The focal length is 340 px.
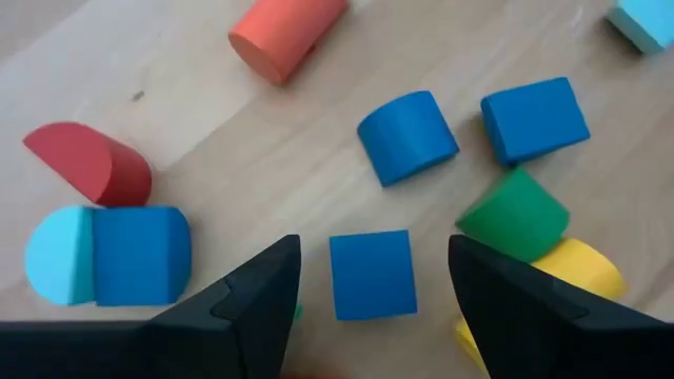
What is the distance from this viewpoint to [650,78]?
172 mm

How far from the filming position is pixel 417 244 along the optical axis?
6.12 inches

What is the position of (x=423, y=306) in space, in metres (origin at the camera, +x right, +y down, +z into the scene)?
(0.037, 0.051, 0.152)

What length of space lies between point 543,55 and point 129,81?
0.206 metres

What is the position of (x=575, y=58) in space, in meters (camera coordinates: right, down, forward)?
(0.121, -0.069, 0.173)

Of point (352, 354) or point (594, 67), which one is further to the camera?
point (594, 67)

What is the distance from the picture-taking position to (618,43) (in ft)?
0.573

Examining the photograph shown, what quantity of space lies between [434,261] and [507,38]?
0.392ft

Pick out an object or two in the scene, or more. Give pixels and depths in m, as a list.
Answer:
- blue rounded block (409,135): 0.142 m
- small blue wooden cube (371,274): 0.124 m
- yellow rounded block (575,272): 0.130 m
- red half-round block (90,163): 0.127 m
- green rounded block (516,213): 0.138 m
- orange-red cylinder (284,37): 0.142 m

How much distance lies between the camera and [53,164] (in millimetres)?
126

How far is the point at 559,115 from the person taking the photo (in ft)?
0.476

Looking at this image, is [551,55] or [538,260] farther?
[551,55]

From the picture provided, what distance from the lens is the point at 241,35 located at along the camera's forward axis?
0.449ft

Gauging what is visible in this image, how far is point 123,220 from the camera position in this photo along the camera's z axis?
5.07 inches

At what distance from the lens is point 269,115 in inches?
6.39

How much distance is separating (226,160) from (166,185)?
0.029 m

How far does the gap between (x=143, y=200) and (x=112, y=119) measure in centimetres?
4.4
